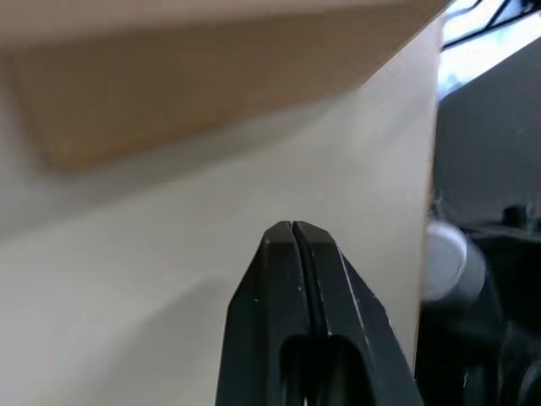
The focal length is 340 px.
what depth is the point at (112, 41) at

Maybe 5.6 cm.

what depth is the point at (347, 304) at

Maybe 6.3 cm.

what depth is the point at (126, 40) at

Maybe 5.7 cm.

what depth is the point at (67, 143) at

Maybe 8.4 cm.

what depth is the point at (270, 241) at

Maybe 7.8 cm.

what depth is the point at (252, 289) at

Maybe 6.8 cm.

